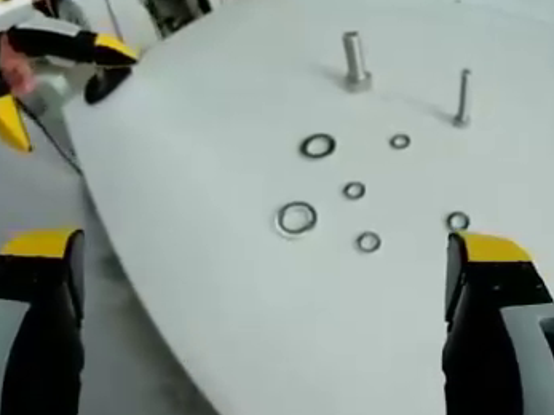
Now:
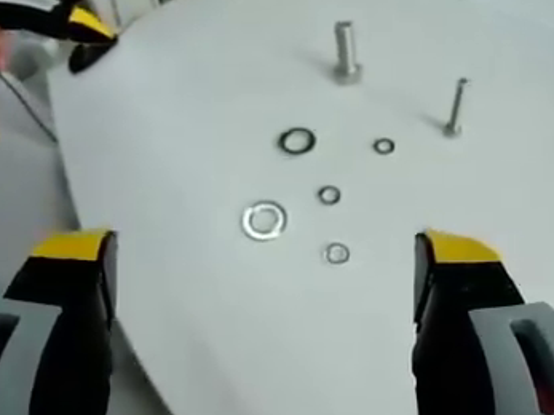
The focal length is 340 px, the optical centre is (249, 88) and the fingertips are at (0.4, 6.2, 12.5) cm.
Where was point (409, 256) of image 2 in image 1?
[441, 253]
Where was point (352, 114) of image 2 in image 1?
[366, 116]
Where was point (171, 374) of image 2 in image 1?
[217, 375]
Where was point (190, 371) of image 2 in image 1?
[236, 369]
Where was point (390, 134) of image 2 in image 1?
[404, 130]
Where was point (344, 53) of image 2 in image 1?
[353, 61]
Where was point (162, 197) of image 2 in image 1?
[192, 207]
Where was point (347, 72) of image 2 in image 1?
[357, 79]
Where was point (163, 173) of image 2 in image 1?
[192, 186]
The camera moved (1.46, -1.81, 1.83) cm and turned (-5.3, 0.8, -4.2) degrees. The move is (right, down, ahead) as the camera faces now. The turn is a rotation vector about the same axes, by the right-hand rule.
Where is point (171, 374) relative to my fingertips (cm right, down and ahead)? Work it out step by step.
In image 1: (217, 375)
Lens distortion: too large to triangulate
Estimated depth ≈ 15.9 cm
Right of the camera ≈ -5.1 cm
Down from the camera ≈ 18.7 cm
Offset = (right, down, depth) - fingertips = (-5.1, 18.7, 15.9) - (0.4, 6.2, 12.5) = (-5.5, 12.5, 3.4) cm
Between the fingers? no
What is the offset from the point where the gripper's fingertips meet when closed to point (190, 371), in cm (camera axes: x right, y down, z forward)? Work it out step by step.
In image 1: (236, 369)
Lens distortion: too large to triangulate
Estimated depth ≈ 16.0 cm
Right of the camera ≈ -3.8 cm
Down from the camera ≈ 18.2 cm
Offset = (right, down, depth) - fingertips = (-3.8, 18.2, 16.0) - (0.4, 6.2, 12.5) = (-4.2, 12.0, 3.5) cm
Between the fingers? no
